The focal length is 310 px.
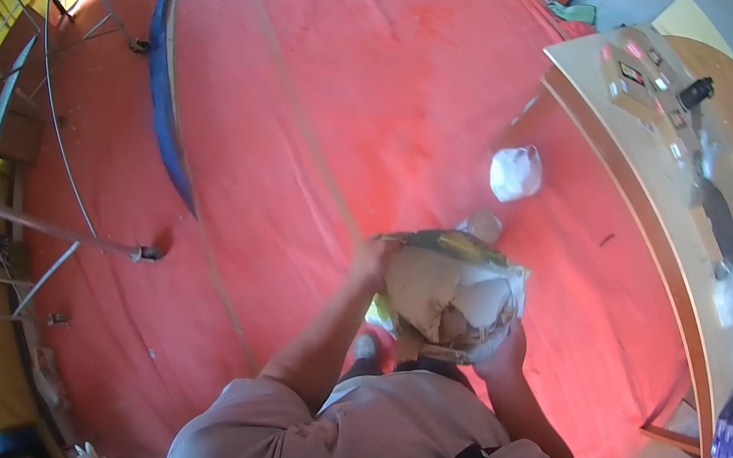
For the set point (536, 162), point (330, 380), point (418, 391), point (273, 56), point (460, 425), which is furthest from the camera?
point (273, 56)

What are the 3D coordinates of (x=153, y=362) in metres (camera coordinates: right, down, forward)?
(-1.241, 0.752, 1.316)

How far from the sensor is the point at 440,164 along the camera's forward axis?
1.454 metres

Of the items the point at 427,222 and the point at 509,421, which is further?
the point at 427,222

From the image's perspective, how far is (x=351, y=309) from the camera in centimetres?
46.1

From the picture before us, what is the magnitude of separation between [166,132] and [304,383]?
5.762 ft

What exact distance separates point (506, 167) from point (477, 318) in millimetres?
1025

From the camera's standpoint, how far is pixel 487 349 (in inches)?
19.06

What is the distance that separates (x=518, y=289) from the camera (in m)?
0.535

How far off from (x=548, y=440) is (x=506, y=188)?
122.4 centimetres

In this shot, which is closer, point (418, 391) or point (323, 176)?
point (418, 391)

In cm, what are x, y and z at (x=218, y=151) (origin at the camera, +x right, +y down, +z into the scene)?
(-85.5, -43.3, 156.6)

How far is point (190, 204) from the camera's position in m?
1.473

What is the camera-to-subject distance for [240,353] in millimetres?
1283

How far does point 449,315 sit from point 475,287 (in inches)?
3.18

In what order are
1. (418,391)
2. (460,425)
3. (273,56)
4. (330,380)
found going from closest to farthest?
(460,425), (418,391), (330,380), (273,56)

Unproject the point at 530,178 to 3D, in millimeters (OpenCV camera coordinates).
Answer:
(801, -249, 1343)

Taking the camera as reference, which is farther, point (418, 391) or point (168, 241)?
point (168, 241)

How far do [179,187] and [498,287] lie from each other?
5.354 feet

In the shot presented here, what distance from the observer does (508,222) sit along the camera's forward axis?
1.384 meters

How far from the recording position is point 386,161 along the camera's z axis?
1.475 metres

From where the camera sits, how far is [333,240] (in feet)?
4.591

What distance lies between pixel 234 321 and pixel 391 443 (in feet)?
4.391
